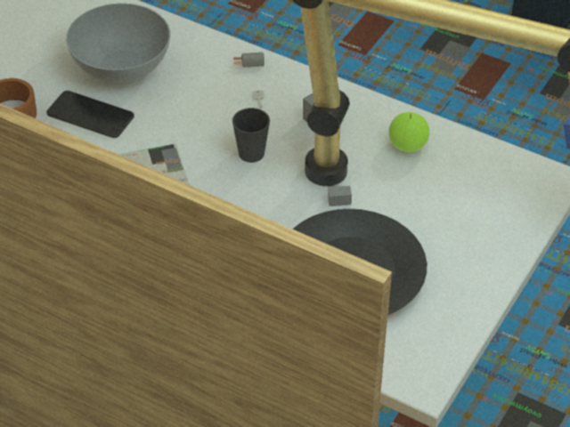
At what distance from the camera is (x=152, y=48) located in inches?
111.86

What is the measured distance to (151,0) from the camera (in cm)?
408.0

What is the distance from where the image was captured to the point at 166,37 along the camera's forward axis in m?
2.804

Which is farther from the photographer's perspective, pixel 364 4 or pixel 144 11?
pixel 144 11

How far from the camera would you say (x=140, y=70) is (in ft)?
8.965

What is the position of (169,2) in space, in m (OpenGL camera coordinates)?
(-0.314, 0.576, -4.075)

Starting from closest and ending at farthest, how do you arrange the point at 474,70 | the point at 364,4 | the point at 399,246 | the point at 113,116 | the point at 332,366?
the point at 332,366
the point at 364,4
the point at 399,246
the point at 113,116
the point at 474,70

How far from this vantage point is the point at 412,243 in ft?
8.211

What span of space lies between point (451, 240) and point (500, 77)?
1.425 m

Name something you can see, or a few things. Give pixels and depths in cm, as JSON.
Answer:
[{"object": "phone", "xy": [90, 114], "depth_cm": 272.8}, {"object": "charger", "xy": [250, 60], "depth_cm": 281.7}]

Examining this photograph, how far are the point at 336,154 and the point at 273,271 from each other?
82.1cm

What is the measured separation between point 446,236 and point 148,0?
5.856 ft

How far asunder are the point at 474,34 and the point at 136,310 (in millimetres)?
727

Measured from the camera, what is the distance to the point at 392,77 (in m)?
3.867

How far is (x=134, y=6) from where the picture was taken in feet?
9.330

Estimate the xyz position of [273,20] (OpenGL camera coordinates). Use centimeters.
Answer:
(-3.0, 51.9, -402.3)

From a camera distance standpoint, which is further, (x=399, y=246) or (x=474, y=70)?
(x=474, y=70)

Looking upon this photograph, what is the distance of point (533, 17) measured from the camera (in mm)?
3922
